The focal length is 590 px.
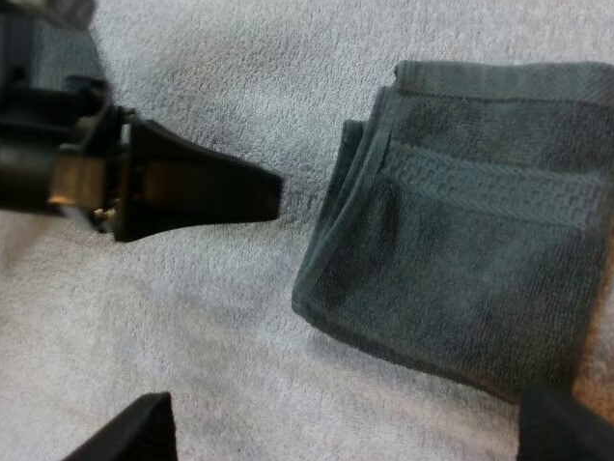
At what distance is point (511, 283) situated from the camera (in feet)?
0.903

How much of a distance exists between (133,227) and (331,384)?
0.478ft

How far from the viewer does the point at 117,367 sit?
0.411m

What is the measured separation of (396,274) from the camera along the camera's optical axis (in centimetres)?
30.8

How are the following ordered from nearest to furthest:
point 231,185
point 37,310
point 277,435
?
point 231,185 → point 277,435 → point 37,310

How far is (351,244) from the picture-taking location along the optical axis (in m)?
0.319

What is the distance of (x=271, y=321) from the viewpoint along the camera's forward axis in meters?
0.361

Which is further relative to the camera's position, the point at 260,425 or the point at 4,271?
the point at 4,271

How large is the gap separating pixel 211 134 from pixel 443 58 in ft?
0.547

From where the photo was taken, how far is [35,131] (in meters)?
0.265

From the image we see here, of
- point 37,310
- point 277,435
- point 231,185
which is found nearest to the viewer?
point 231,185

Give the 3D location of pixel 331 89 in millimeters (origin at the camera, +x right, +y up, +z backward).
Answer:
(16, 90, -376)

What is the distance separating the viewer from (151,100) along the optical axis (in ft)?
1.485

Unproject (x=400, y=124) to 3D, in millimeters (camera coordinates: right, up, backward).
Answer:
(52, 59, -327)

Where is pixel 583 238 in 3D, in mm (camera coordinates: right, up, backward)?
(126, -4, -268)

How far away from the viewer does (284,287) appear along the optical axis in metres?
0.362

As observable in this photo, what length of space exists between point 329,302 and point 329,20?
189mm

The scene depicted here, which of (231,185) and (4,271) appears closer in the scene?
(231,185)

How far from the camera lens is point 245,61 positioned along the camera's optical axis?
41.5 cm

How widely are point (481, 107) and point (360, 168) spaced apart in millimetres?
72

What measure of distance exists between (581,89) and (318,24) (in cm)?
18.0

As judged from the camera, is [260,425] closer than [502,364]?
No

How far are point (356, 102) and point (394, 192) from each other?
7.7 cm
